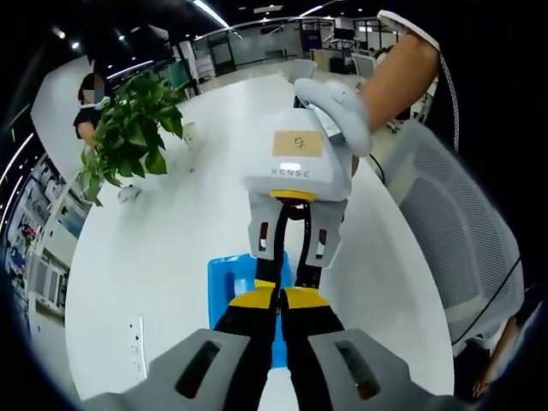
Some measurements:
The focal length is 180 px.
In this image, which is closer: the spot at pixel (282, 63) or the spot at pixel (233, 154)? The spot at pixel (233, 154).
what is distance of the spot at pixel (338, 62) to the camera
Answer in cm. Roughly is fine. ~353 centimetres.
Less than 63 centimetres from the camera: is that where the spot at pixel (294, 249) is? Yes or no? Yes.
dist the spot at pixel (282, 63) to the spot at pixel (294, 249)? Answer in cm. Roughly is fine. ~638 centimetres.
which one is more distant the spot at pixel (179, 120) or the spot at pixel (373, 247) The spot at pixel (179, 120).
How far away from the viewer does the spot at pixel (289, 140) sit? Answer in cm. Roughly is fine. ~9 centimetres.
